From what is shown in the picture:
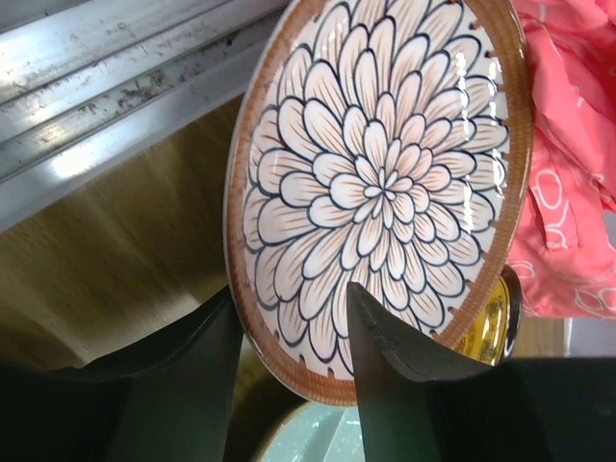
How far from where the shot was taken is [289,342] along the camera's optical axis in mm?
159

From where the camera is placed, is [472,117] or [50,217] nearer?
[50,217]

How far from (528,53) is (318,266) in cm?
15.4

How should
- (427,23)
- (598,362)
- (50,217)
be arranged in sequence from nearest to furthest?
(598,362)
(50,217)
(427,23)

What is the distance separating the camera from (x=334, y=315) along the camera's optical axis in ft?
0.620

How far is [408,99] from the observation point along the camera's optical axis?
19.0 centimetres

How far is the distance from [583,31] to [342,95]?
128 mm

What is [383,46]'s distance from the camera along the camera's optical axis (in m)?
0.167

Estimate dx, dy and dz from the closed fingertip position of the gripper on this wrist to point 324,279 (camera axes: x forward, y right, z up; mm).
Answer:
(34, 13, -3)

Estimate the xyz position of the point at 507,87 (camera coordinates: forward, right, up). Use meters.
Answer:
(0.205, 0.108, 0.082)

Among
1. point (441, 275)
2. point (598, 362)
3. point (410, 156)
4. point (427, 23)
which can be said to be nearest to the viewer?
point (598, 362)

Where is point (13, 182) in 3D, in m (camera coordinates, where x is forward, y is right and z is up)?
(0.113, -0.090, 0.016)

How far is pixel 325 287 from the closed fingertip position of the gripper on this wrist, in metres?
0.038

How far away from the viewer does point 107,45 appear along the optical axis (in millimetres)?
119

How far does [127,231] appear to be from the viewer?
131 mm

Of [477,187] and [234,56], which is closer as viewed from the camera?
[234,56]

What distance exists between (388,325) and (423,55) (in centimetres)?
14.7

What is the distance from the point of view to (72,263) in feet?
0.404

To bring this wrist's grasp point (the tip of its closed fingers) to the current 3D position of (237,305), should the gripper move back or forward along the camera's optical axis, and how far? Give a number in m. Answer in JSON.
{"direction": "back", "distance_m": 0.032}

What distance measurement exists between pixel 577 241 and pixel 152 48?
0.280 m

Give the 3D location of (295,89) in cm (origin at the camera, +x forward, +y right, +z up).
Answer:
(14.1, -0.6, 5.5)

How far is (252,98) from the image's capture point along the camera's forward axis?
113mm

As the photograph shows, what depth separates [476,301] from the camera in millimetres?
234

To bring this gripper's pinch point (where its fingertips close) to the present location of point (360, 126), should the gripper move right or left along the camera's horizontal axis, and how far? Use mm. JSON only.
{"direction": "right", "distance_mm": 30}

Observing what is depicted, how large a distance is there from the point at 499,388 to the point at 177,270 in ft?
0.435

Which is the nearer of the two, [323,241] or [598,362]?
[598,362]

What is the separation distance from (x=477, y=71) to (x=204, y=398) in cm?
20.2
